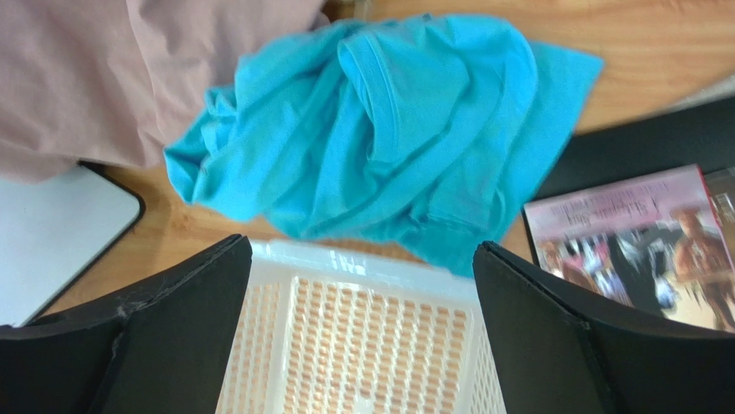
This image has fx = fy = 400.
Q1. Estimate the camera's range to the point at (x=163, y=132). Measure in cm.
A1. That's 34.7 cm.

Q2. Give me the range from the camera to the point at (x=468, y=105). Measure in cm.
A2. 33.1 cm or so.

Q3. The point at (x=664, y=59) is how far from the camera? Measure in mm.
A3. The point at (x=664, y=59) sits about 341 mm away.

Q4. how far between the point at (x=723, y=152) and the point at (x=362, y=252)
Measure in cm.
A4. I get 30.7 cm.

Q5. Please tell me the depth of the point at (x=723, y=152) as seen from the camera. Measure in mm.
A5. Roughly 309 mm.

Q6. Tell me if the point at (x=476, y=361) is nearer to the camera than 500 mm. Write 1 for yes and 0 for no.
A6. 1

